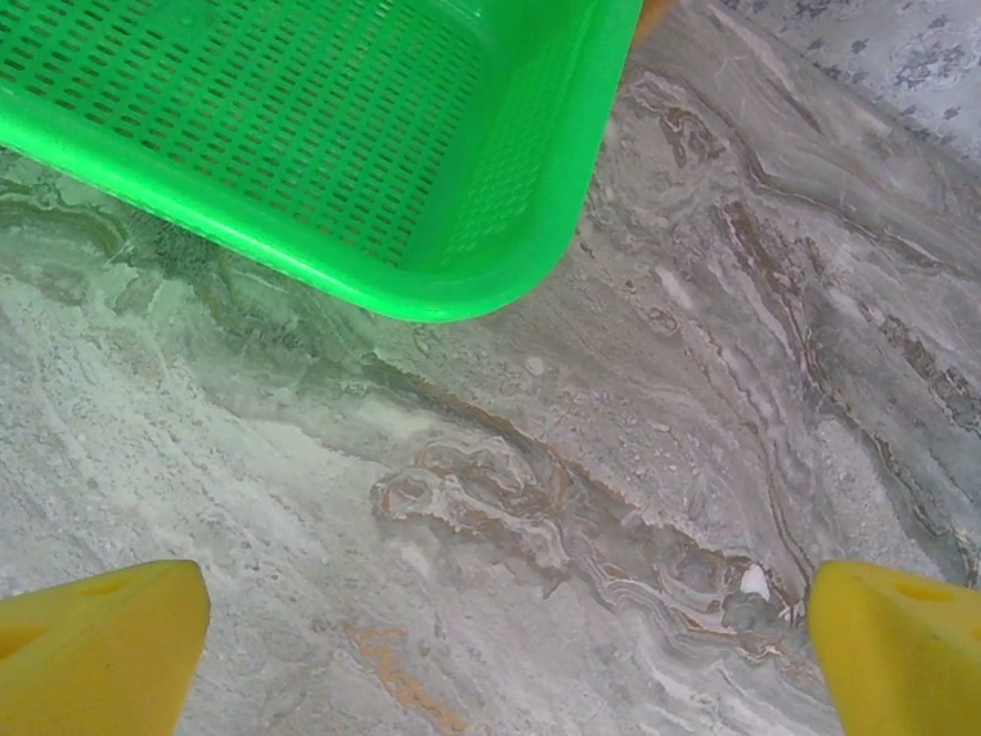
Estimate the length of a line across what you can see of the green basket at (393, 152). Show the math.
Real span ≈ 18.7 cm
Opposite edges: (40, 161), (593, 161)
Span in the image = 593 - 40 = 553 px
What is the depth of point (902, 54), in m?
0.50
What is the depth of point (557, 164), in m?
0.24
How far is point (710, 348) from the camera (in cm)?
37.3
